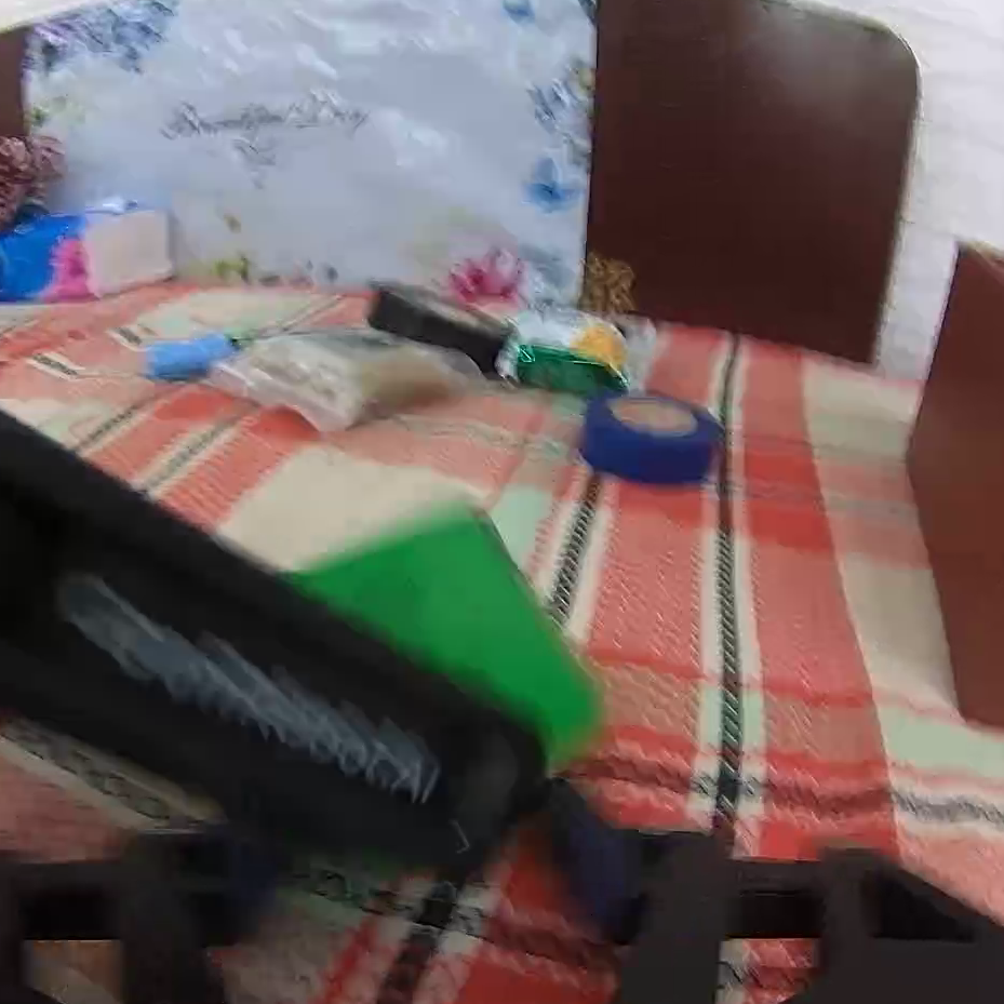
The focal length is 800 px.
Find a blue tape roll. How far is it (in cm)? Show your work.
Pixel: (632, 436)
Opposite edges: (582, 429), (716, 448)
Size in pixels = √((716 − 582)² + (448 − 429)²) = 135 px
True size ≈ 5.3 cm
Distance from the camera = focal length × true size / size in pixels = 800 × 5.3 / 135 = 31.4 cm
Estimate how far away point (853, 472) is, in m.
0.305
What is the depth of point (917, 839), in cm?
15.0
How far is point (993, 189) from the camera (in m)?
0.378
